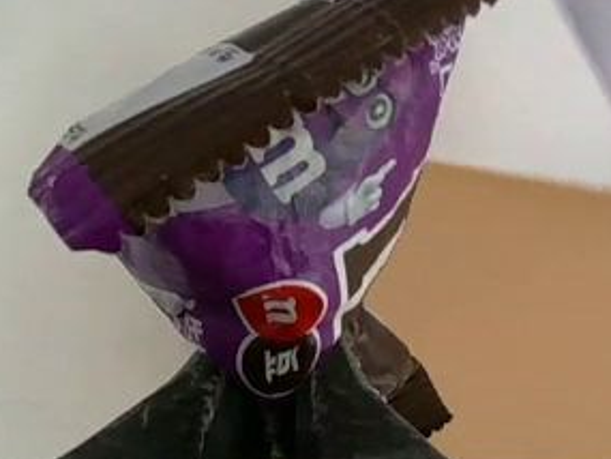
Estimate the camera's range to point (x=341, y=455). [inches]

Its depth is about 3.3 inches.

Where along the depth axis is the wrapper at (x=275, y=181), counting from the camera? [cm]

It's 9.4 centimeters away.

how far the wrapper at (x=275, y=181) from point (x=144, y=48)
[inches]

Around 10.9 inches, point to point.

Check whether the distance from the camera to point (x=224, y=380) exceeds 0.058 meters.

Yes

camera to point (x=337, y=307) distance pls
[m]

Estimated at 0.110 meters.

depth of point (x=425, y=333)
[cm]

Roughly 35.5 centimeters.

